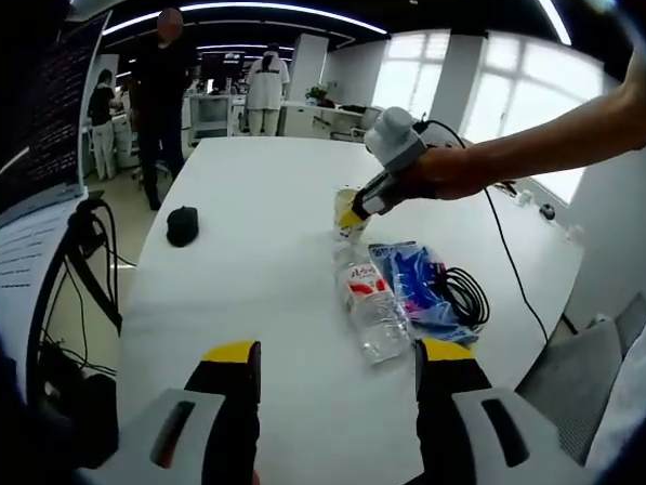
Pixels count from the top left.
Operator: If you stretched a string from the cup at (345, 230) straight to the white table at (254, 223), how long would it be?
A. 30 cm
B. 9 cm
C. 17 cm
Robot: C. 17 cm
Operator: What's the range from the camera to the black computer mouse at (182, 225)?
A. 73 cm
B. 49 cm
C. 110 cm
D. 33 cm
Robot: D. 33 cm
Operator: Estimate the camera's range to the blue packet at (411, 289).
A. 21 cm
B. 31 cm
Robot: B. 31 cm
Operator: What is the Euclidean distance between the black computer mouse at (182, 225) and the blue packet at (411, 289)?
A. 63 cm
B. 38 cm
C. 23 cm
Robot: B. 38 cm
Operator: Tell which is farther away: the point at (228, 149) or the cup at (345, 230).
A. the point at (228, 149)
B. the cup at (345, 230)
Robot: A. the point at (228, 149)
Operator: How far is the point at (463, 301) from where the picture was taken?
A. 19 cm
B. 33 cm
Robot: B. 33 cm
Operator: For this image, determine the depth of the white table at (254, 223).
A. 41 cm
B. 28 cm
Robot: A. 41 cm
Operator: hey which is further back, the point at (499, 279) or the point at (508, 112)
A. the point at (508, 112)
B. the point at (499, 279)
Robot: A. the point at (508, 112)
